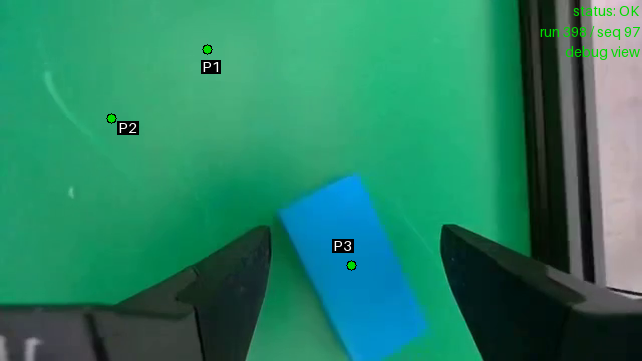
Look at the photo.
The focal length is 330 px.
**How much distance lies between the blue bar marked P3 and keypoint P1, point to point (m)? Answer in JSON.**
{"answer_m": 0.086}

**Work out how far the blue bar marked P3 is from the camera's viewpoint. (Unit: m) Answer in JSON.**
{"answer_m": 0.104}

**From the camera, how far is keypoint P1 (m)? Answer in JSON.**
{"answer_m": 0.109}

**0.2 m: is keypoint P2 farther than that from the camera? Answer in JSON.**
{"answer": false}

